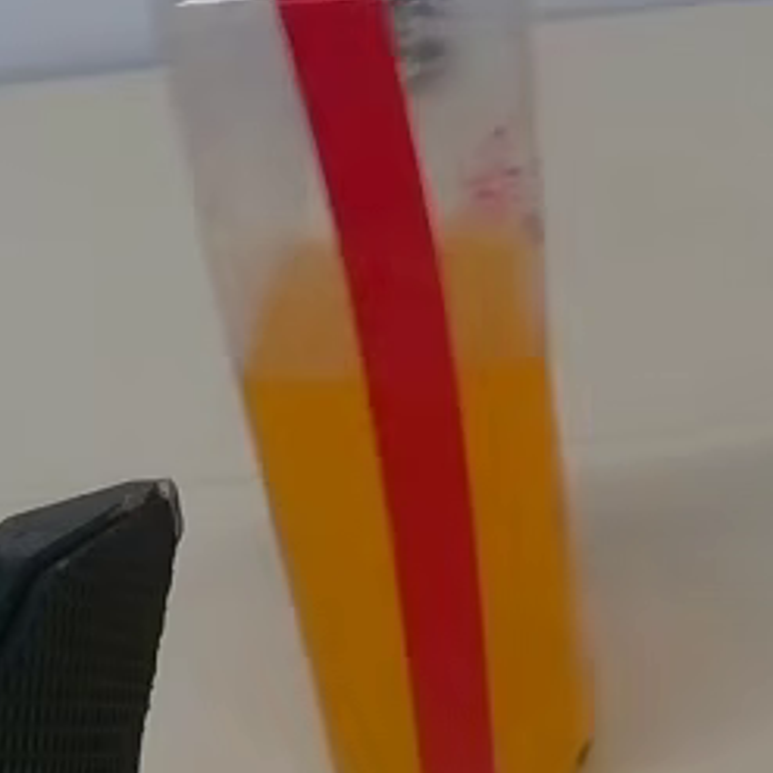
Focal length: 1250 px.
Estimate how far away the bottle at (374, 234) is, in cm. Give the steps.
Real span: about 4.1 cm
Endpoints: (205, 250), (541, 220)
Span in the image = sqrt((541 - 205)^2 + (250 - 220)^2) = 337 px
Depth = focal length * real span / span in the image = 1250 * 4.1 / 337 = 15.2 cm
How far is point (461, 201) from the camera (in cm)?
14.8
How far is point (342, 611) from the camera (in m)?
0.177
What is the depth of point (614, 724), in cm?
21.1
